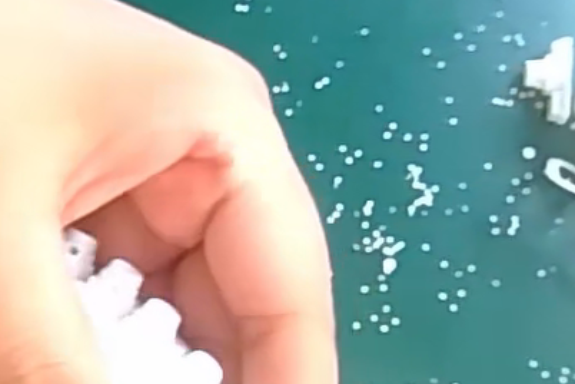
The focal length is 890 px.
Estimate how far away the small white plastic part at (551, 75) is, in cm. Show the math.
Opposite edges: (563, 37), (559, 125)
True span ≈ 2.4 cm
Span in pixels = sqrt((563 - 559)^2 + (125 - 37)^2) = 88 px
Depth = focal length * true span / span in pixels = 890 * 2.4 / 88 = 24.3 cm
